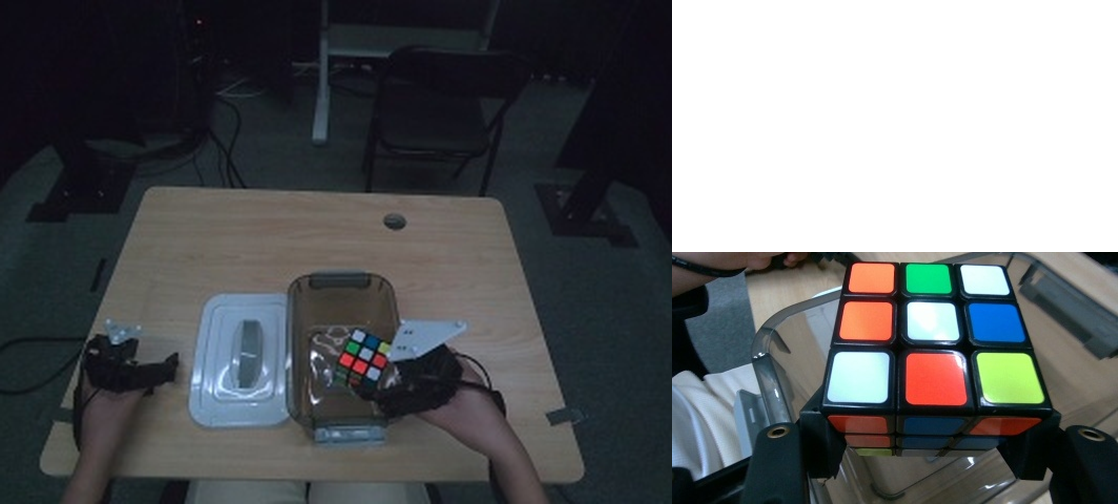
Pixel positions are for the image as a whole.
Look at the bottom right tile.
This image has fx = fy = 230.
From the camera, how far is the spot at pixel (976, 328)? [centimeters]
7.1

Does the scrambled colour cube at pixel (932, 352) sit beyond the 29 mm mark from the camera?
Yep

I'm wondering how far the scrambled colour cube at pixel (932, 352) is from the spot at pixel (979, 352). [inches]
0.5

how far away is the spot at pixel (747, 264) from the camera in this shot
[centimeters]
33.5

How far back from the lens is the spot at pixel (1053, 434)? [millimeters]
70

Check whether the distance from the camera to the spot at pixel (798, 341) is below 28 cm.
Yep

